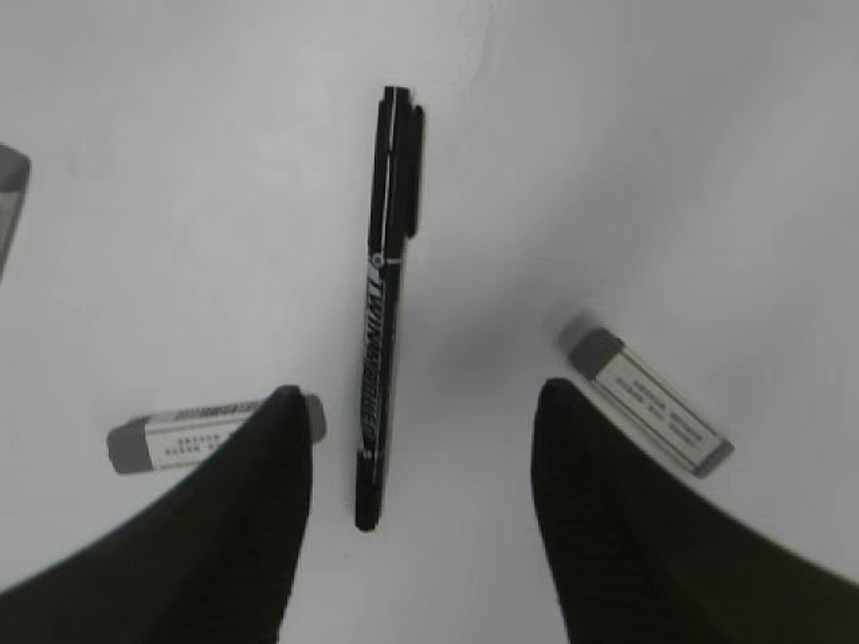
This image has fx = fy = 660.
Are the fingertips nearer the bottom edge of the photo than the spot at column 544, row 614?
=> No.
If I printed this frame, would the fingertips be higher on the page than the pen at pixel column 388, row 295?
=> No.
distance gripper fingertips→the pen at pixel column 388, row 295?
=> I'd put it at 3.4 in.
